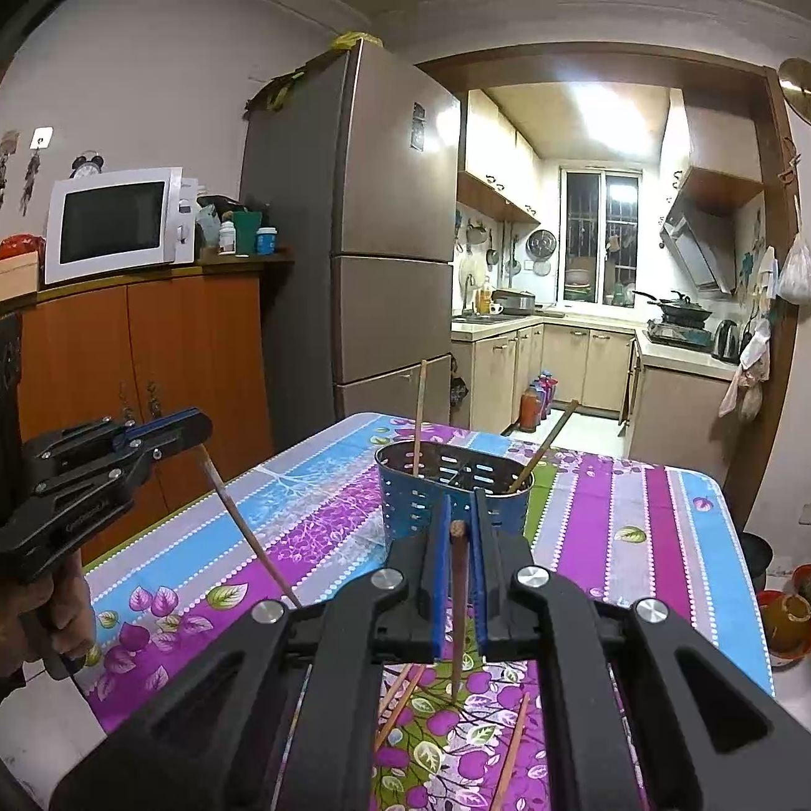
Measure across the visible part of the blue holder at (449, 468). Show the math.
Actual span ~ 14.0 cm
Opposite edges: (381, 493), (532, 483)
Span in pixels = sqrt((532 - 381)**2 + (493 - 483)**2) = 151 px
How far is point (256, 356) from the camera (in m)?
0.98
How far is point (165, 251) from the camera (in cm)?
61.3
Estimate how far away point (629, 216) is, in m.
2.97
